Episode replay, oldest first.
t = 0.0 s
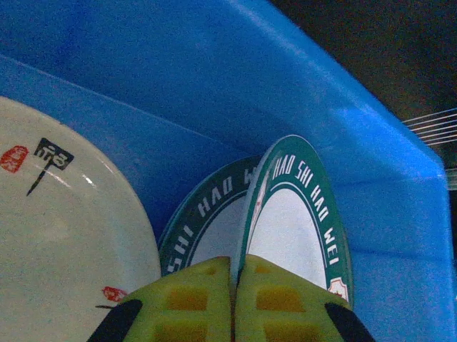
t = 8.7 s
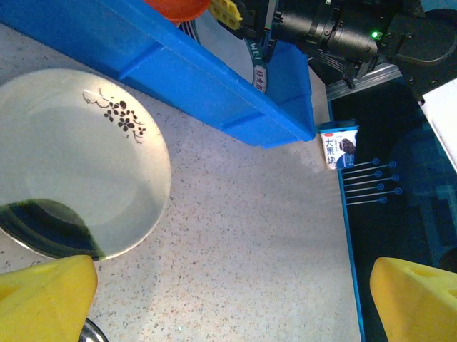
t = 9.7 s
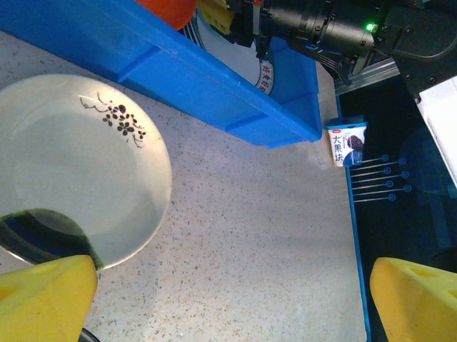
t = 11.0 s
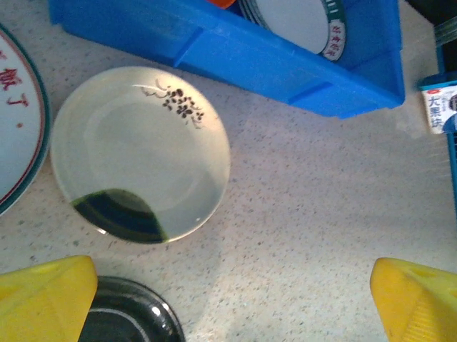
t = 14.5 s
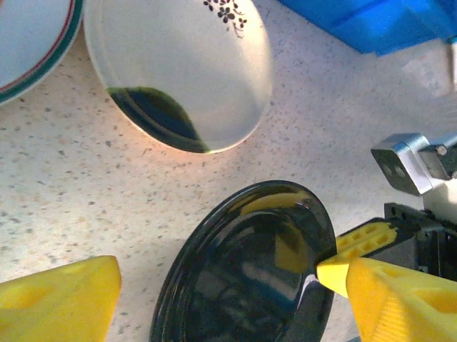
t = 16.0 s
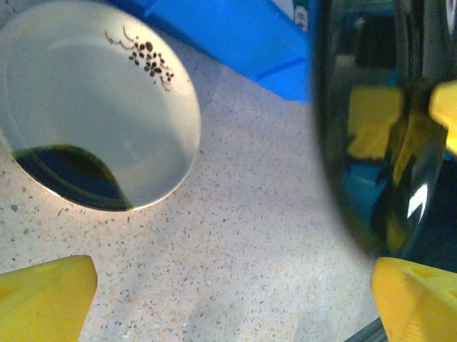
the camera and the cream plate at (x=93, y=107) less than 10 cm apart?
no
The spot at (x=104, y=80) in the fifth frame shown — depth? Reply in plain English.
I'd say 16.5 cm.
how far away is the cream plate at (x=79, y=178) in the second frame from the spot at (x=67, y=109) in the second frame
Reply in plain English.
Around 5.8 cm, point to point.
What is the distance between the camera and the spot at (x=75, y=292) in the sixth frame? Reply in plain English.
Roughly 8.3 cm from the viewpoint.
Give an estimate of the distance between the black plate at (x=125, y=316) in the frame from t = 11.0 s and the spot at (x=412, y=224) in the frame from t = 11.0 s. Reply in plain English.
About 49.1 cm apart.
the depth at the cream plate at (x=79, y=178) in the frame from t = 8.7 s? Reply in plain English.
22.1 cm from the camera.
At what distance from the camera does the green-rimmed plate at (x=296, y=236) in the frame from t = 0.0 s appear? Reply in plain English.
Approximately 17.3 cm.
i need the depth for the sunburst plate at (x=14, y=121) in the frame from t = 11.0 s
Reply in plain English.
Close to 19.2 cm.
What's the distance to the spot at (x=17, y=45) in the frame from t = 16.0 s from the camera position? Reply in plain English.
The depth is 16.6 cm.
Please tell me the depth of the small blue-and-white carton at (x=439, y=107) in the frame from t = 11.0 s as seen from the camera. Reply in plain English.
I'd estimate 53.7 cm.
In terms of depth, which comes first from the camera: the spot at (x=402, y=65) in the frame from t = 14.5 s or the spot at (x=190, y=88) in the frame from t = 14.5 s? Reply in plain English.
The spot at (x=190, y=88) in the frame from t = 14.5 s sits closer.
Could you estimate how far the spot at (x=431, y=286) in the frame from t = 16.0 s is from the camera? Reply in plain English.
Its depth is about 6.9 cm.
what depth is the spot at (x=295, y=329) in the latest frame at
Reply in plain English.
35.7 cm or so.
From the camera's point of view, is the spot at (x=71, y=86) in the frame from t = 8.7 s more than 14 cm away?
yes
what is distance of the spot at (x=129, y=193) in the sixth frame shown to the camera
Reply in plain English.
Roughly 20.8 cm.
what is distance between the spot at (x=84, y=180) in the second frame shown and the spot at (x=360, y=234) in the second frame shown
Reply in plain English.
It's about 73.5 cm.
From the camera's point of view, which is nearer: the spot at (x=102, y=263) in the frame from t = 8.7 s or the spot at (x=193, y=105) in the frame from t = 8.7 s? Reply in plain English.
It looks like the spot at (x=102, y=263) in the frame from t = 8.7 s is nearer.
